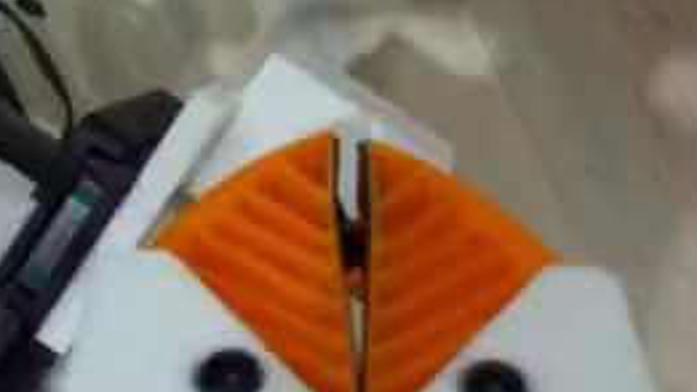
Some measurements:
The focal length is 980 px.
Operator: Report the point-to-point distance between the spot at pixel [279, 20] and the spot at pixel [484, 164]. In mm, please.
Robot: 105
Operator: Report the point-to-point distance between the spot at pixel [666, 49] and the spot at pixel [89, 204]. In mm, please.
Robot: 252
Operator: Report the point-to-point distance between the spot at pixel [474, 60] and the spot at pixel [257, 110]. In mm, please.
Robot: 193
